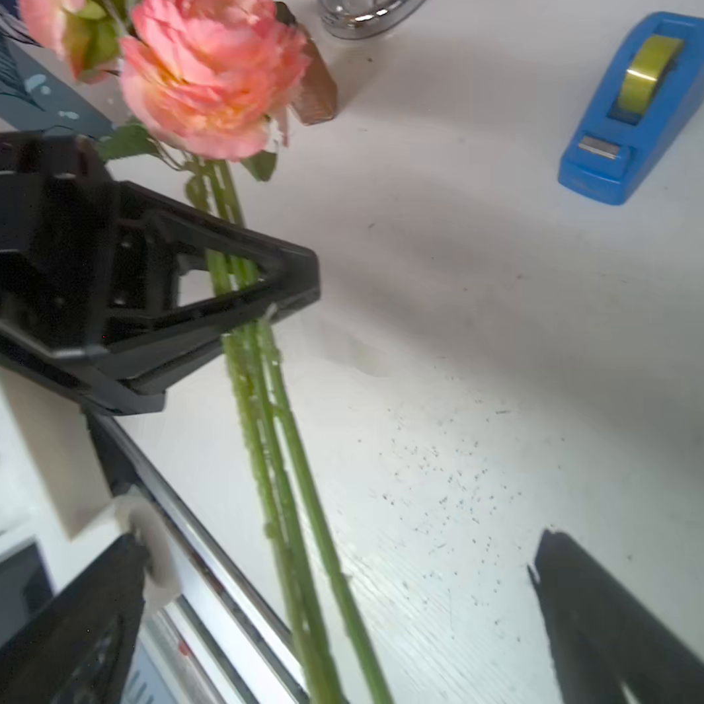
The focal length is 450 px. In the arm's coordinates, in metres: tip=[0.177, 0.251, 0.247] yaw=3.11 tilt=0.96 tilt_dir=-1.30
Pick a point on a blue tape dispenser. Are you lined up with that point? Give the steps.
Blue tape dispenser: pixel (652, 88)
Where the gripper would land, going straight down: (487, 534)
Offset right in the picture: about 0.143 m
Offset up in the picture: about 0.250 m
Picture right, in the arm's axes = (cos(yaw), sin(yaw)) = (cos(3.11), sin(3.11)) = (-1.000, 0.032)
Picture up, in the arm's axes = (-sin(yaw), cos(yaw)) = (-0.032, -1.000)
Move = offset right * picture right + offset up * picture up = 0.143 * (-1.000, 0.032) + 0.250 * (-0.032, -1.000) = (-0.151, -0.245) m
Goal = tip + move = (0.177, 0.251) + (-0.151, -0.245) = (0.026, 0.006) m
Distance to move = sqrt((-0.151)^2 + (-0.245)^2) = 0.288 m
Lined up (within 0.02 m)? 0.288 >= 0.02, so no
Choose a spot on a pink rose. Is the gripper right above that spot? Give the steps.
Pink rose: pixel (216, 61)
Where the gripper would land, going straight down: (487, 534)
Offset right in the picture: about -0.046 m
Offset up in the picture: about 0.148 m
Picture right, in the arm's axes = (cos(yaw), sin(yaw)) = (cos(3.11), sin(3.11)) = (-1.000, 0.032)
Picture up, in the arm's axes = (-sin(yaw), cos(yaw)) = (-0.032, -1.000)
Move = offset right * picture right + offset up * picture up = -0.046 * (-1.000, 0.032) + 0.148 * (-0.032, -1.000) = (0.041, -0.149) m
Goal = tip + move = (0.177, 0.251) + (0.041, -0.149) = (0.218, 0.102) m
Distance to move = sqrt(0.041^2 + (-0.149)^2) = 0.155 m
Lined up (within 0.02 m)? 0.155 >= 0.02, so no
